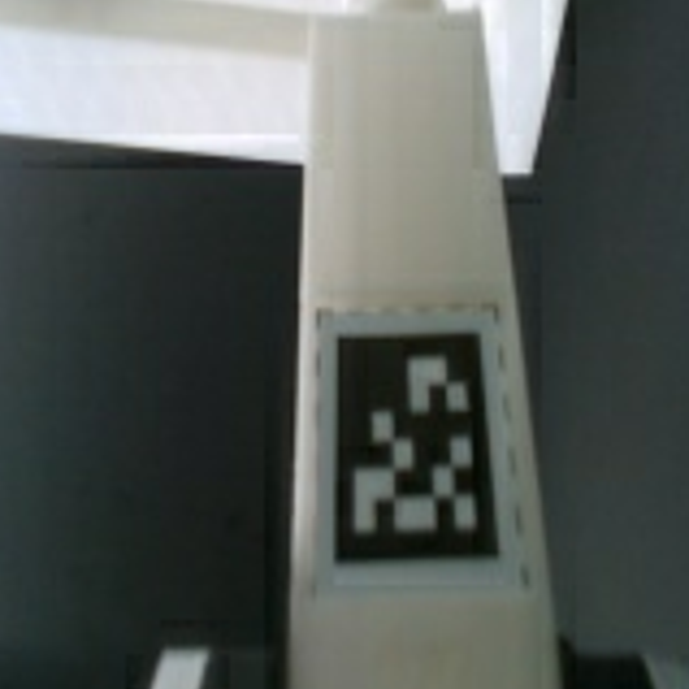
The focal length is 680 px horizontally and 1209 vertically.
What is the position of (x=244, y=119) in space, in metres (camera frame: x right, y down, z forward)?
(-0.027, -0.035, 0.189)

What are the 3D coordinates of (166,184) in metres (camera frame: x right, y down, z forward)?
(-0.061, -0.031, 0.238)

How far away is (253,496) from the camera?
31.7cm

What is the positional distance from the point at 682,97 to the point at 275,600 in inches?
9.17

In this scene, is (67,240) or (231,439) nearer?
(67,240)

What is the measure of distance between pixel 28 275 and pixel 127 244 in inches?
1.53

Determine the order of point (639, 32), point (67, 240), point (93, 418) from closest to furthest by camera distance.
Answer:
point (639, 32)
point (67, 240)
point (93, 418)

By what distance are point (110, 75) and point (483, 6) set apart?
9.9cm

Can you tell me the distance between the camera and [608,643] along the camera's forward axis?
0.374m

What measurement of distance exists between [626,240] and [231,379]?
15.6 centimetres

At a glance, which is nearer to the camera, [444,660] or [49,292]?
[444,660]

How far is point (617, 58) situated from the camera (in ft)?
0.701

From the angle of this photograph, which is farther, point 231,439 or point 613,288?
point 231,439

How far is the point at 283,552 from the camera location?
1.106 feet

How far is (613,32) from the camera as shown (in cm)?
21.0

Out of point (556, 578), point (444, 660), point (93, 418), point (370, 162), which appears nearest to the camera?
point (444, 660)

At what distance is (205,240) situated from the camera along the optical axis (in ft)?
0.817

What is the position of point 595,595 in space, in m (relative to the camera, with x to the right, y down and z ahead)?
(0.131, 0.074, 0.352)

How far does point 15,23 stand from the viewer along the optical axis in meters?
0.180

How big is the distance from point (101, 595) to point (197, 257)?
0.151 meters

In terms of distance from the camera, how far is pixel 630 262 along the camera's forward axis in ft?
0.823

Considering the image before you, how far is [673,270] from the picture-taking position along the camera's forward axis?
253 mm

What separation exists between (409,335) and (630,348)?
21.5 centimetres
